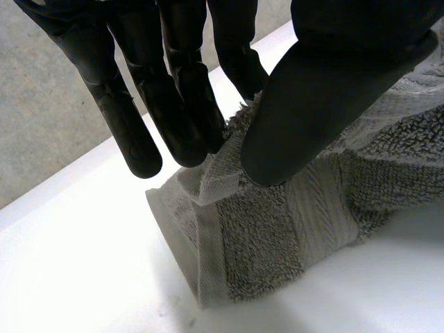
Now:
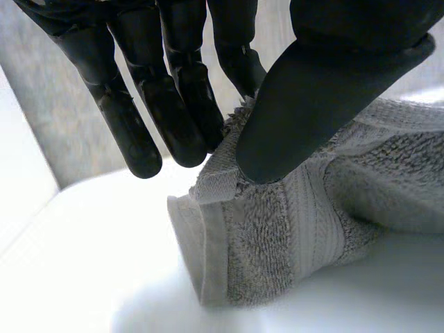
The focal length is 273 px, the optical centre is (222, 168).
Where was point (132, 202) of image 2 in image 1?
[42, 213]
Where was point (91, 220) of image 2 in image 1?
[7, 243]
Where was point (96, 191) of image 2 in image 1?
[6, 219]
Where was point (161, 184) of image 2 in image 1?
[64, 189]
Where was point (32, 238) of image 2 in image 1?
out of view
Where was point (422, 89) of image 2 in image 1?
[267, 33]
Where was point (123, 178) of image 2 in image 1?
[30, 198]
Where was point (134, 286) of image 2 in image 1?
[51, 267]
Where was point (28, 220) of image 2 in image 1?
out of view
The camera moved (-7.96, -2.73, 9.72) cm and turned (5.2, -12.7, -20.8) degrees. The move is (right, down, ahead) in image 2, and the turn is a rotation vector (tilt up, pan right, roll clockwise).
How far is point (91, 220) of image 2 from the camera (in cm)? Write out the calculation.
Match in image 1: (7, 243)
Lens distortion: small
Corrected for the turn = (7, 243) rotated by (-5.2, 12.7, 20.8) degrees = (74, 195)
Parallax in y = 195 - 220 = -25 px
Pixels from centre = 195 - 168 = 27 px
Depth = (focal length × move down - pixels from centre × move ahead) / parallax = (273 × (-2.73) - 27 × 9.72) / (-25) = (-745.29 - 262.44) / (-25) = -1007.73 / (-25) = 40.3 cm
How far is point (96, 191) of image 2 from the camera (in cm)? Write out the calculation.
Match in image 1: (6, 219)
Lens distortion: small
Corrected for the turn = (6, 219) rotated by (-5.2, 12.7, 20.8) degrees = (81, 175)
Parallax in y = 175 - 191 = -16 px
Pixels from centre = 175 - 168 = 7 px
Depth = (focal length × move down - pixels from centre × move ahead) / parallax = (273 × (-2.73) - 7 × 9.72) / (-16) = (-745.29 - 68.04) / (-16) = -813.33 / (-16) = 50.8 cm
